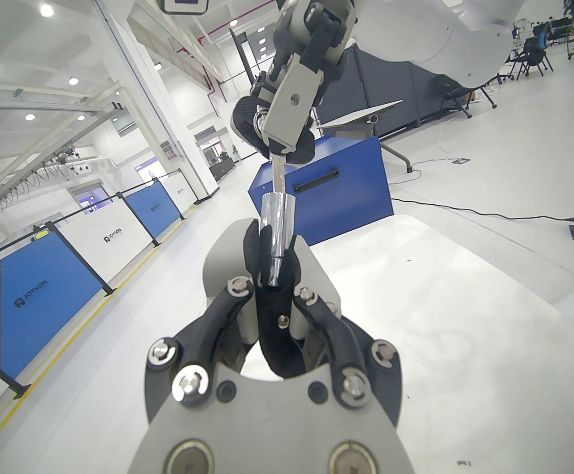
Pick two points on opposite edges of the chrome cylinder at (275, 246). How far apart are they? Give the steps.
Physical span: about 5.0 cm
Opposite edges: (273, 286), (278, 192)
Span in pixels = sqrt((278 - 273)^2 + (286 - 192)^2) = 94 px
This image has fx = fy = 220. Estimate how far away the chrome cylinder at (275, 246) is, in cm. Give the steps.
Depth = focal length * physical span / span in pixels = 220 * 5.0 / 94 = 11.7 cm
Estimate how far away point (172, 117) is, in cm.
497.6
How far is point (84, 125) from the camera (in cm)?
490.1
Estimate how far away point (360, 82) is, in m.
3.21
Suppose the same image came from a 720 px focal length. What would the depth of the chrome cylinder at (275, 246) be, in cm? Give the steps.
Depth = focal length * physical span / span in pixels = 720 * 5.0 / 94 = 38.3 cm
